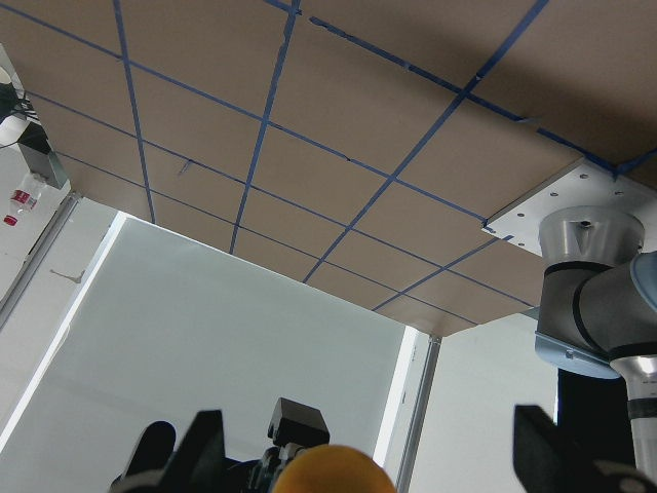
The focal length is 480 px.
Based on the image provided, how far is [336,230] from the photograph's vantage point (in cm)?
108.8

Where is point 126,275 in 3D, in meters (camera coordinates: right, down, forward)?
(-0.984, 0.141, 2.304)

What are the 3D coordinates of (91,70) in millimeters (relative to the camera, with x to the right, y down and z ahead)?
(-411, -303, 820)

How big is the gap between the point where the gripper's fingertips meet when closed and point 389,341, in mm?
2303

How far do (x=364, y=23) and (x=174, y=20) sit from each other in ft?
0.90

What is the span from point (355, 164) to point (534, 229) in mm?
329

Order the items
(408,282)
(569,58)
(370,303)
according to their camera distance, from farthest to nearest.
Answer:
(370,303) > (408,282) > (569,58)

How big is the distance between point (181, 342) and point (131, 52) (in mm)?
1746

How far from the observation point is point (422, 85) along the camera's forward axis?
630 millimetres

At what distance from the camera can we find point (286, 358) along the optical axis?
2.32 metres

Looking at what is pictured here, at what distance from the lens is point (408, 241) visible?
3.397ft

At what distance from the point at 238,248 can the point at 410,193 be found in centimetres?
66.6

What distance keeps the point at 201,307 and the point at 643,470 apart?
2.05 m

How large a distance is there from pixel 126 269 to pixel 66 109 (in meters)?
1.47

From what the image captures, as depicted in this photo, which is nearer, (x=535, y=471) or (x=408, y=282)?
(x=535, y=471)

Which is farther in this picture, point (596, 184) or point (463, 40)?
point (596, 184)

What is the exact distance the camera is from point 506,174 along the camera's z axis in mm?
735

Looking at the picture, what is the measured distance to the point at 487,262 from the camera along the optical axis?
1.01 meters

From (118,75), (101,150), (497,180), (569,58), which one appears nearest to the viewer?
(569,58)

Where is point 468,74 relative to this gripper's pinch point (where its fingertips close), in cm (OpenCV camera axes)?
(15.9, -27.0, 43.0)

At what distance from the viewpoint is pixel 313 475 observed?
0.440ft

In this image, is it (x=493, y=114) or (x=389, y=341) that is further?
(x=389, y=341)

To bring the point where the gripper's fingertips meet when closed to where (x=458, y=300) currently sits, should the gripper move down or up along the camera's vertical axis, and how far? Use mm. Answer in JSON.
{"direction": "down", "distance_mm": 81}

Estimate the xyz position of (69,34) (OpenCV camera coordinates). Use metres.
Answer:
(-0.413, -0.336, 0.751)

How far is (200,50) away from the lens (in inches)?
27.41

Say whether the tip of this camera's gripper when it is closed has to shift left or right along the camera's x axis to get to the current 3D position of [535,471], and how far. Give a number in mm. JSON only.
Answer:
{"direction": "right", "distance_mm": 44}

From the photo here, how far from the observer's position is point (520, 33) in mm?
520
